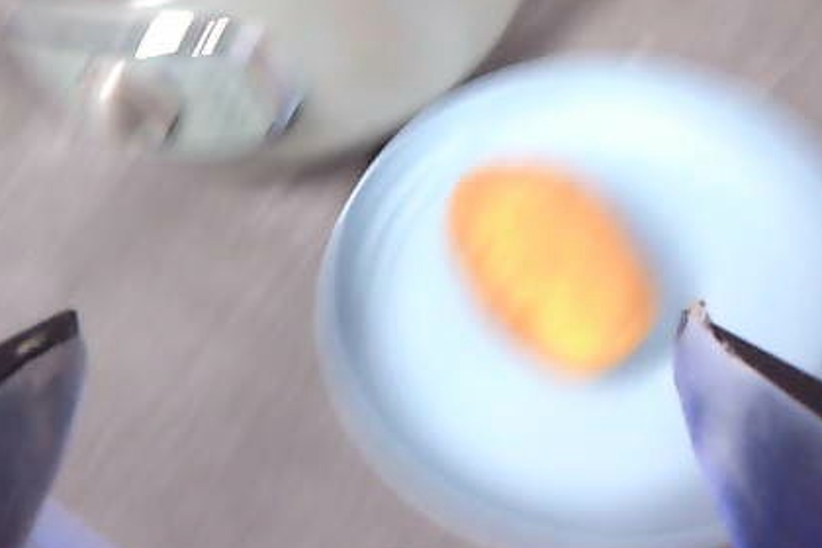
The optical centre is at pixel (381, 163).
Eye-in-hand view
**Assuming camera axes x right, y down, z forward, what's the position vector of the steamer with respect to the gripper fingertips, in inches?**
-0.2, -3.0, 8.0

